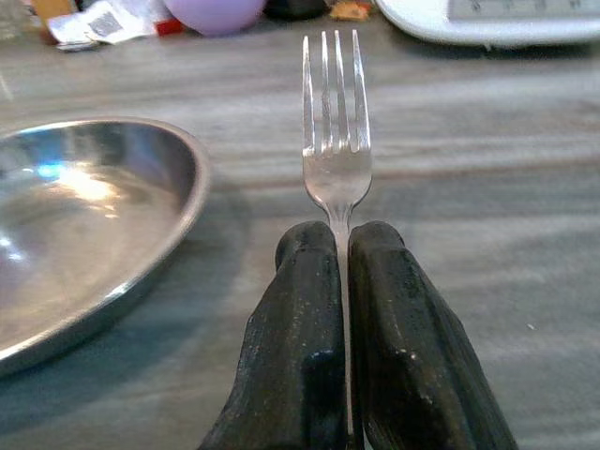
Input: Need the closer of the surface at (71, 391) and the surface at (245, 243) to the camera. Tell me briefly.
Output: That's the surface at (71, 391).
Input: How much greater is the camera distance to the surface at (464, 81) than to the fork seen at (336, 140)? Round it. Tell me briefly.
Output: I'd say 16 centimeters.
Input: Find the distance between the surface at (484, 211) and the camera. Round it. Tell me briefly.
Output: 17 centimeters or so.
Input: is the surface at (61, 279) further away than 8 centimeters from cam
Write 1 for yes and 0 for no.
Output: 1
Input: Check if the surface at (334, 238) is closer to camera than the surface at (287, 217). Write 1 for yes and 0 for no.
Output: 1
